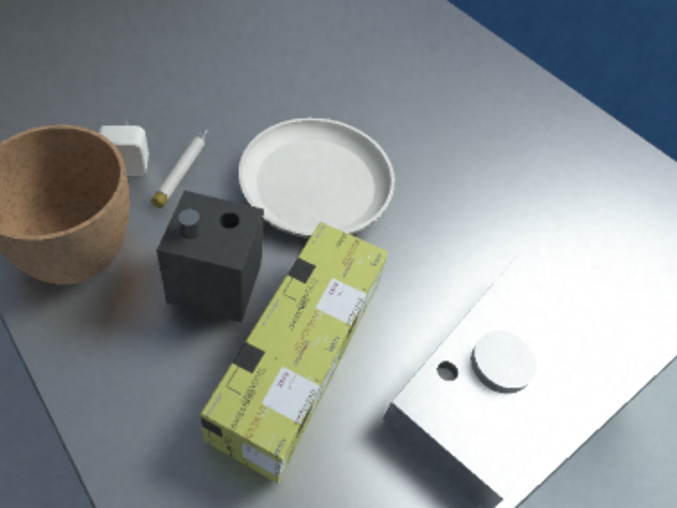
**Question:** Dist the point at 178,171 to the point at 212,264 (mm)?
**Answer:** 157 mm.

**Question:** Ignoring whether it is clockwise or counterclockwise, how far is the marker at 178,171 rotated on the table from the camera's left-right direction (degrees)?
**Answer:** 71 deg.

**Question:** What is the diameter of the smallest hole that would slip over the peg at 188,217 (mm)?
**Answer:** 14 mm.

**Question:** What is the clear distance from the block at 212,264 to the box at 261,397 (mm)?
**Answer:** 23 mm.

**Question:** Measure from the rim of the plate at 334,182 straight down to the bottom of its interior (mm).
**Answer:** 14 mm.

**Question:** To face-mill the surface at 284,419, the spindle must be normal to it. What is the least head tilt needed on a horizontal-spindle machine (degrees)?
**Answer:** 90 deg.

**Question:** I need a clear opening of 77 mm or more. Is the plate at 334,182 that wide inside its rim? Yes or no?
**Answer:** Yes.

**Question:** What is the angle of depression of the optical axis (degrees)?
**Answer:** 55 deg.

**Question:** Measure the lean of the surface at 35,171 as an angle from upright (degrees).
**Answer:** 8 deg.

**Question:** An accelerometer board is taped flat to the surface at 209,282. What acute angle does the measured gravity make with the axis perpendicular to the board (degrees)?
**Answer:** 90 deg.

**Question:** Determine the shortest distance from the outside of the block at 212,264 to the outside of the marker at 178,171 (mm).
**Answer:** 47 mm.

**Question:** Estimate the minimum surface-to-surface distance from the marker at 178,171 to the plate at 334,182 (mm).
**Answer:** 44 mm.

